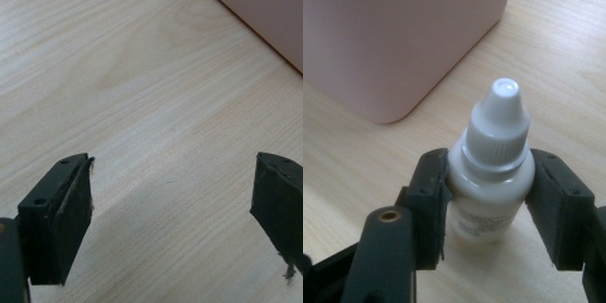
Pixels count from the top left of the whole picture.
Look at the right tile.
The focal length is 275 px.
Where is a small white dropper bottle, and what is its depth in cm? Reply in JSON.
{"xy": [491, 171], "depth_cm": 7.7}
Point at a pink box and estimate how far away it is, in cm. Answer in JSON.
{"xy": [365, 43], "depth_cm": 12.0}
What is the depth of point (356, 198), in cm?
15.1
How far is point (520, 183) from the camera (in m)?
0.083
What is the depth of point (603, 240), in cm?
6.3
